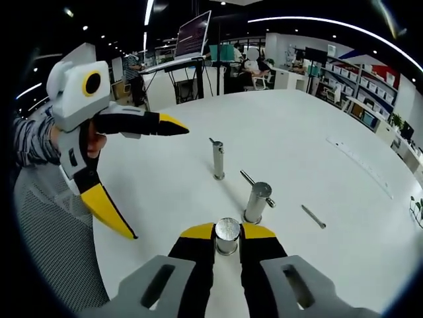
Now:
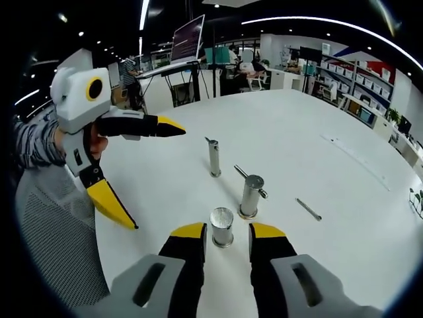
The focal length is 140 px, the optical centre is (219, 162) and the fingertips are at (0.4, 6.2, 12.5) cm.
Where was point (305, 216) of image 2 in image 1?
[309, 224]
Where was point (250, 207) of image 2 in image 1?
[255, 214]
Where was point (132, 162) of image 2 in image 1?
[132, 161]
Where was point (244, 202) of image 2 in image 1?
[249, 209]
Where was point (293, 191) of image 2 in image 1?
[298, 197]
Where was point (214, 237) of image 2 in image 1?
[218, 246]
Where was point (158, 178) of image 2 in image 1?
[158, 179]
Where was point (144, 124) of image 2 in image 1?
[145, 121]
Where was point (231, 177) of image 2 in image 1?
[236, 181]
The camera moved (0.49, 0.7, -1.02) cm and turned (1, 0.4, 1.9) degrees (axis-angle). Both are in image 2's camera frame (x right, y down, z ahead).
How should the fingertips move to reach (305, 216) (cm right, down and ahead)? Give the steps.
Same point in image 1: (309, 224)
Lens distortion: too large to triangulate
Estimated depth: about 16.2 cm
Right of the camera: about 12.2 cm
Down from the camera: about 7.8 cm
From the fingertips = (right, down, depth) - fingertips = (12.2, 7.8, 16.2) - (0.4, 6.2, 12.5) = (11.8, 1.6, 3.7) cm
Is that point where the fingertips would close? no
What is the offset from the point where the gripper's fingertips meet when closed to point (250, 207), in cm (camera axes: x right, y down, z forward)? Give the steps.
Same point in image 1: (255, 214)
Lens distortion: small
Without the rotation = (255, 214) rotated by (-1, -0.4, -1.9) degrees = (256, 215)
Parallax in y = 215 - 207 = 8 px, too small to triangulate
Estimated depth: about 15.3 cm
Right of the camera: about 3.6 cm
Down from the camera: about 5.2 cm
From the fingertips = (right, down, depth) - fingertips = (3.6, 5.2, 15.3) - (0.4, 6.2, 12.5) = (3.2, -1.0, 2.8) cm
Is that point where the fingertips would close? no
